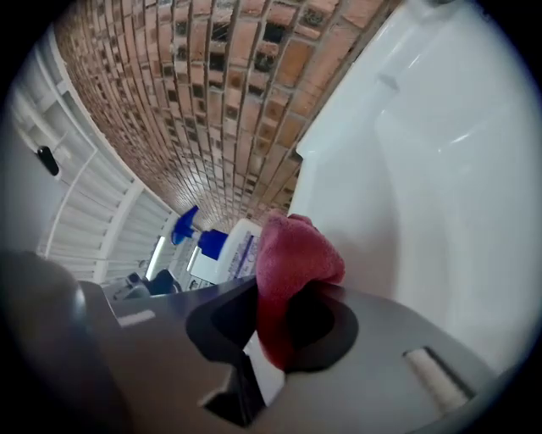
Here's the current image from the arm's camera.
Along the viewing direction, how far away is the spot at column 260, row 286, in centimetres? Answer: Roughly 8.0 cm.
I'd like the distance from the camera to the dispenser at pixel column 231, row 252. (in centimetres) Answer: Roughly 10.9 cm.
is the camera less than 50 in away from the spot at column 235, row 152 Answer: Yes.
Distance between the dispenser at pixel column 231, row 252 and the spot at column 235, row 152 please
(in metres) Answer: Roughly 0.479 m.
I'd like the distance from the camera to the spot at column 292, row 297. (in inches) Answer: Roughly 3.1 in.
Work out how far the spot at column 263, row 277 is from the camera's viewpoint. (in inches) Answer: Roughly 3.1 in.
